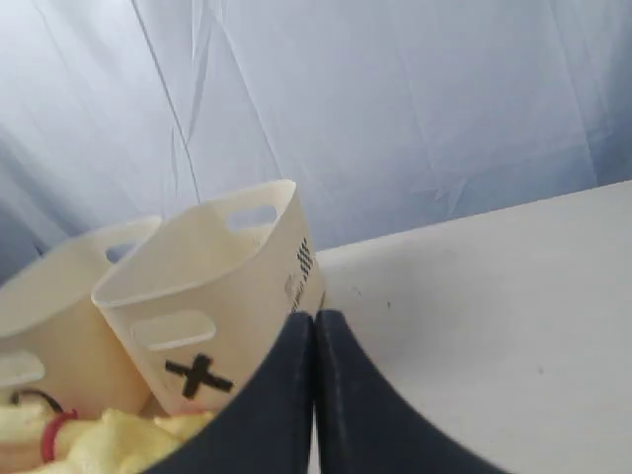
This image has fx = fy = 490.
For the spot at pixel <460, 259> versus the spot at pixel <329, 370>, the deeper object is the spot at pixel <460, 259>.
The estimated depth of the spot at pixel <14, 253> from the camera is 106.9 centimeters.
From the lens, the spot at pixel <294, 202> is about 53.2 centimeters away.
